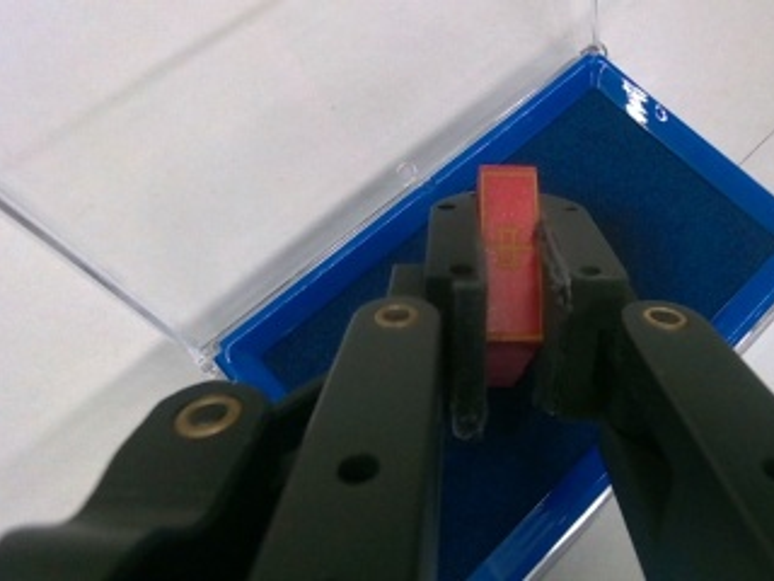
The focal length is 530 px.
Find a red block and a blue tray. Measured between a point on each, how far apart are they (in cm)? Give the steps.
Red block: pixel (506, 182), depth: about 11.0 cm
Blue tray: pixel (714, 248), depth: about 13.3 cm
Difference across the image: about 5.6 cm
Depth difference = 13.3 - 11.0 = 2.3 cm
Total distance = sqrt(difference across the image^2 + depth difference^2) = sqrt(5.6^2 + 2.3^2) = 6.1 cm
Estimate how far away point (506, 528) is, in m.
0.11
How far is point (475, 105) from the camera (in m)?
0.16
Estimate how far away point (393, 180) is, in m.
0.15
